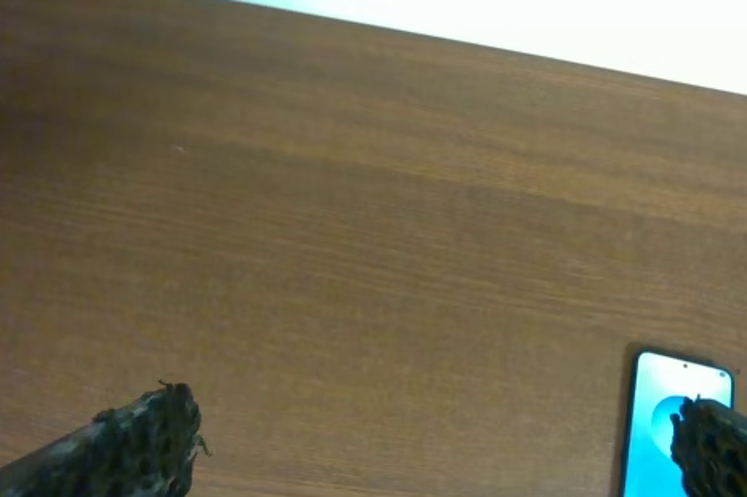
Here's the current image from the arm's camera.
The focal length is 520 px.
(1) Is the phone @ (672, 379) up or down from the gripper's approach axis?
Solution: down
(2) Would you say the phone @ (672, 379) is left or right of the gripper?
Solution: right
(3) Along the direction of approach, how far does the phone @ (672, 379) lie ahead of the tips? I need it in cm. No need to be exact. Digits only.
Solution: 23
